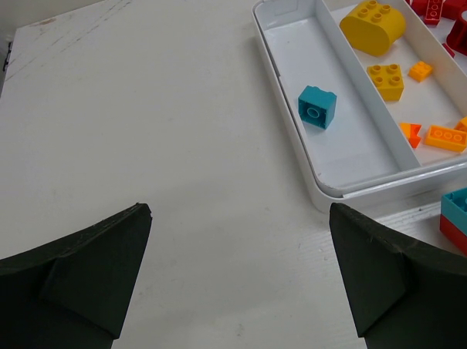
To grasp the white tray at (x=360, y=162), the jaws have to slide right.
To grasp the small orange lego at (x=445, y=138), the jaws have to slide right.
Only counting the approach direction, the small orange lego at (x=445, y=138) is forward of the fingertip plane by 4 inches.
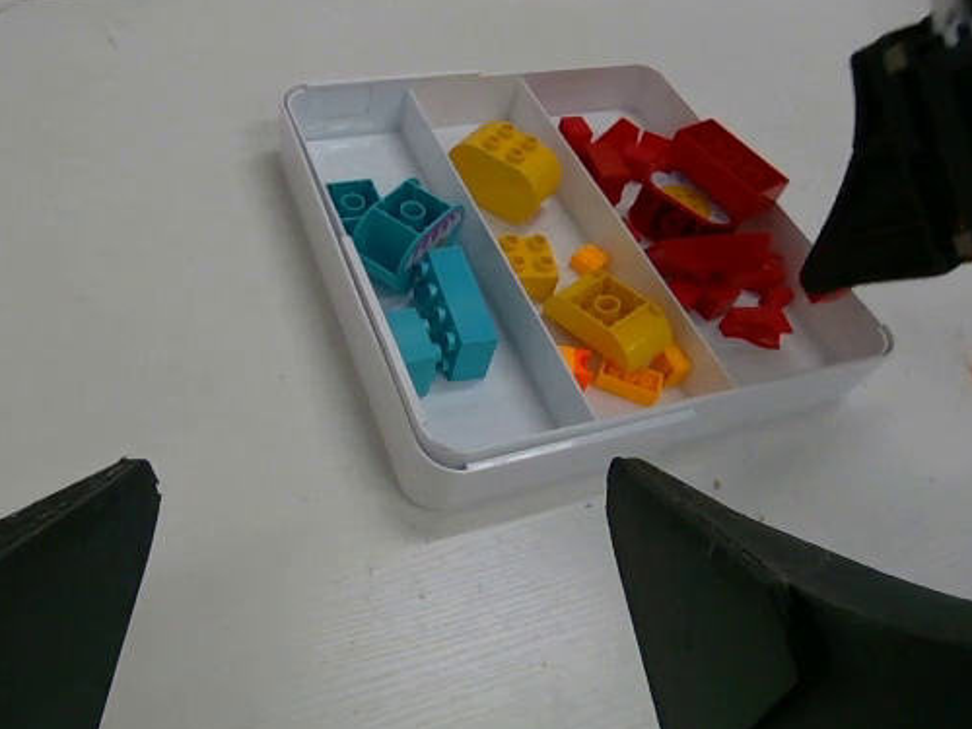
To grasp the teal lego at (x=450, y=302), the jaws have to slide right.
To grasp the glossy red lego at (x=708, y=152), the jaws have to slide right.
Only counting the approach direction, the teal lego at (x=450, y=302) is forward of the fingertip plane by 7 inches.
